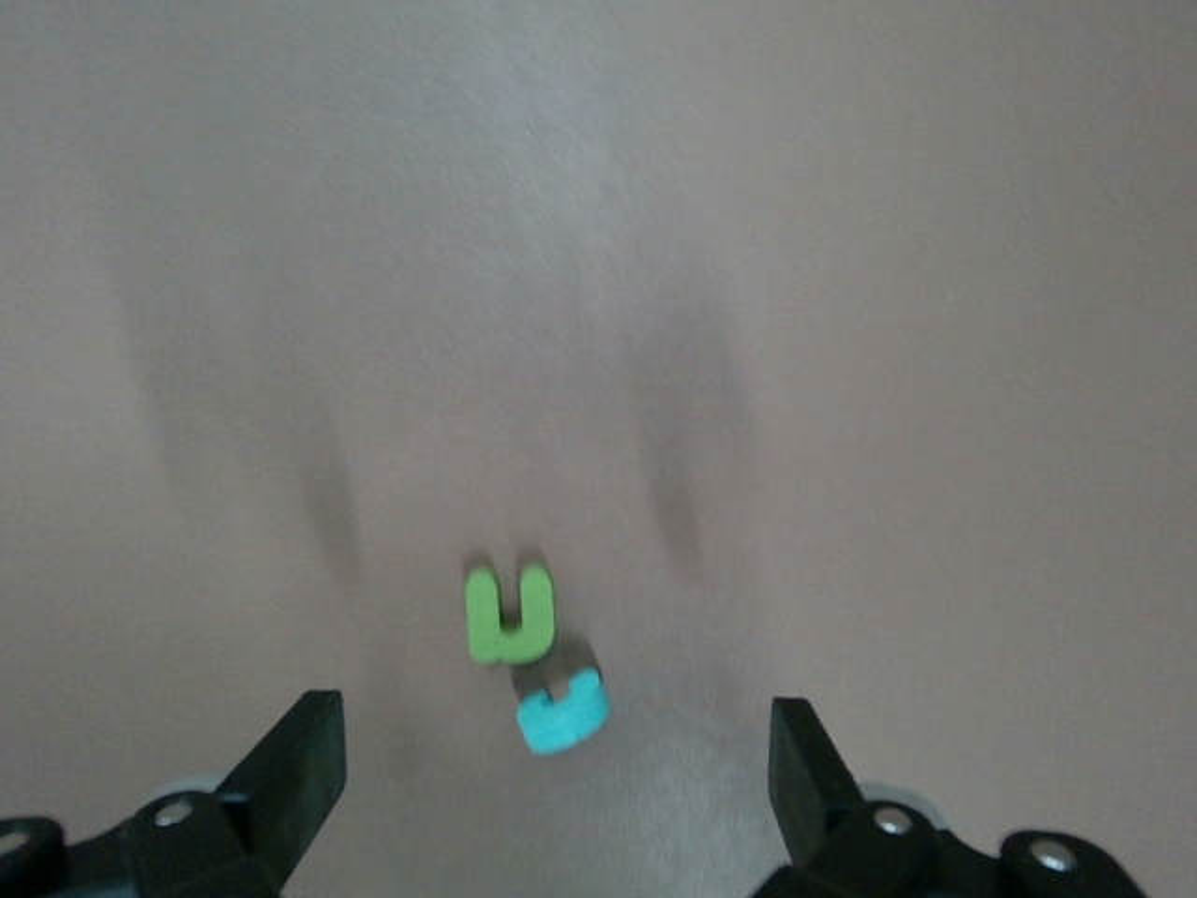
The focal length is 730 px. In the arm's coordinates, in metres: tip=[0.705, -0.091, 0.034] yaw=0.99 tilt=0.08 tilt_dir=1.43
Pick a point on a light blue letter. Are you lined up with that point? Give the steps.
Light blue letter: at (563, 713)
Going straight down, the gripper lands at: (558, 690)
Offset right in the picture ≈ 0.001 m
Offset up in the picture ≈ -0.003 m
Picture right, in the arm's axes = (cos(yaw), sin(yaw)) = (cos(0.99), sin(0.99)) = (0.549, 0.836)
Picture up, in the arm's axes = (-sin(yaw), cos(yaw)) = (-0.836, 0.549)
Move = offset right * picture right + offset up * picture up = 0.001 * (0.549, 0.836) + (-0.003) * (-0.836, 0.549) = (0.003, -0.001) m
New position = tip + move = (0.705, -0.091) + (0.003, -0.001) = (0.708, -0.092) m
Distance to move = sqrt(0.003^2 + (-0.001)^2) = 0.003 m
Lined up (within 0.02 m)? 0.003 < 0.02, so yes
